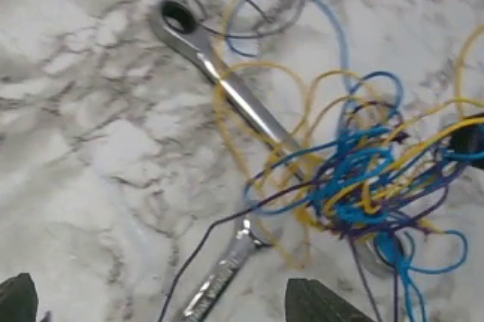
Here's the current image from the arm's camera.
- Depth reading at the silver wrench at (x=250, y=237) (m)? Digits only.
= 0.332
- Do you need to move left to be aligned with the silver wrench at (x=250, y=237)?
= no
